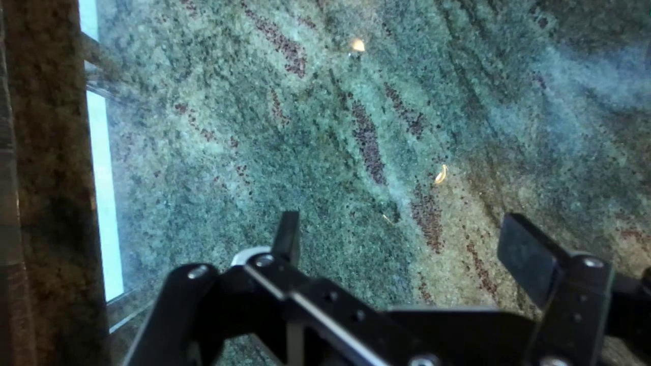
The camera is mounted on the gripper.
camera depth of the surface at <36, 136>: 0.34 m
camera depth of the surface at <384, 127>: 0.36 m
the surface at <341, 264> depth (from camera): 0.35 m
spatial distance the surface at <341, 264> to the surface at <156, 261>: 0.17 m
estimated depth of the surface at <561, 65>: 0.36 m
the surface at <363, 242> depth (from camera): 0.35 m
